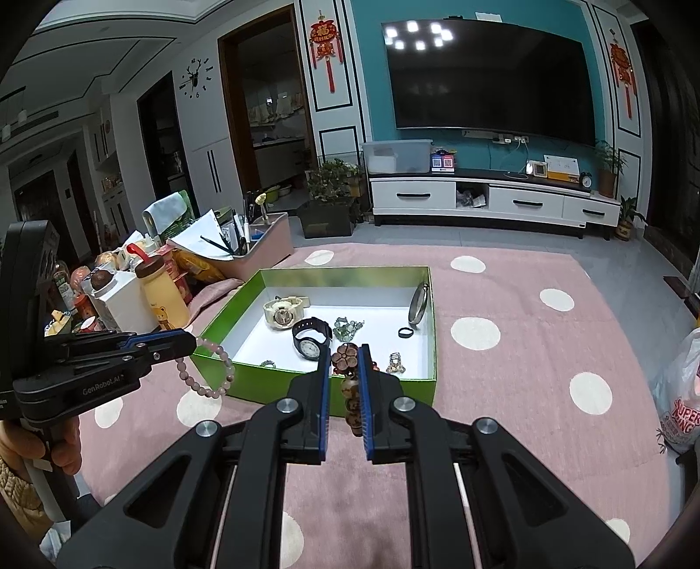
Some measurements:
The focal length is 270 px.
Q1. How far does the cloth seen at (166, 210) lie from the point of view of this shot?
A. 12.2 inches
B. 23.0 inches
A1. B. 23.0 inches

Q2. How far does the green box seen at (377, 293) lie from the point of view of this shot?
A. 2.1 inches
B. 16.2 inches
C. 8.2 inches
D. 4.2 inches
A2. B. 16.2 inches

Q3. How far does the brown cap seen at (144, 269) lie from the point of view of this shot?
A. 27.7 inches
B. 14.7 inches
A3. B. 14.7 inches

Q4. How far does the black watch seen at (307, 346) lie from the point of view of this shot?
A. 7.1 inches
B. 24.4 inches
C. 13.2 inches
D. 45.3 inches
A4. C. 13.2 inches

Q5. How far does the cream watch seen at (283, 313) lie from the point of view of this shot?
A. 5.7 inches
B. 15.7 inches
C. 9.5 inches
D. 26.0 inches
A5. B. 15.7 inches

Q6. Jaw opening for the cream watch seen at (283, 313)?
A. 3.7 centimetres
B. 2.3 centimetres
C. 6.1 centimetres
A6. C. 6.1 centimetres

